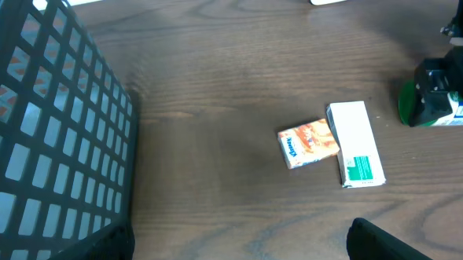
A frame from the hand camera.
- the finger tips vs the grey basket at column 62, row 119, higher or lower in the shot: lower
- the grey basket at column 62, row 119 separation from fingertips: 9 in
